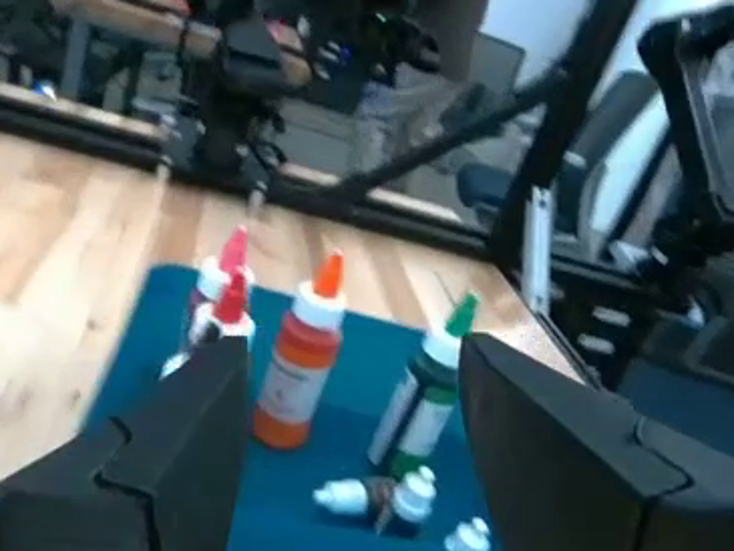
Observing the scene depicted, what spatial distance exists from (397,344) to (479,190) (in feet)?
7.993

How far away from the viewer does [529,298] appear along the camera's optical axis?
0.748 meters

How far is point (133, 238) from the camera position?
1.826ft

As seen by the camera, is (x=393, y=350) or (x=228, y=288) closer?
(x=228, y=288)

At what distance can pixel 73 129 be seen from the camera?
70.4cm

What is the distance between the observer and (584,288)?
0.865 m

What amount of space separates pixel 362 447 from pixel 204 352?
1.097 ft

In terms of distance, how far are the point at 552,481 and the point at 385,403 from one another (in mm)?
377

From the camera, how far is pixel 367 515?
353 mm

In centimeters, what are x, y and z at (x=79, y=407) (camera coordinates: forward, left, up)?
(35.3, 16.2, -7.4)

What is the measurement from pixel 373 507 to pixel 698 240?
0.690m

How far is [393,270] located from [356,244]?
5.8cm

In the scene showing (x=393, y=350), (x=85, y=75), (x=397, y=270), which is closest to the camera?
(x=393, y=350)

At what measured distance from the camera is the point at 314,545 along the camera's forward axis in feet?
0.843

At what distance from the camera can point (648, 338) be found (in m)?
0.898

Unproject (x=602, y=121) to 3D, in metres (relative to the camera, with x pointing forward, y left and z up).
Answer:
(2.593, -0.899, 0.596)

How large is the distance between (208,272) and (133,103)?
9.548 ft

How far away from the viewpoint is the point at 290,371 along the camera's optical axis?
35.8 centimetres

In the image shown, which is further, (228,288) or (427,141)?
(427,141)

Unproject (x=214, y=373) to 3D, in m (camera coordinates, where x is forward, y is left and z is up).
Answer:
(0.088, 0.021, -0.013)

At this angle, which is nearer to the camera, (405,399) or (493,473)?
(493,473)

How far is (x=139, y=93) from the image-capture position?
3.138m

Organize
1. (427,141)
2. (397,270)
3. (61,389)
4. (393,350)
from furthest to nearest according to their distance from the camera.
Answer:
(427,141), (397,270), (393,350), (61,389)
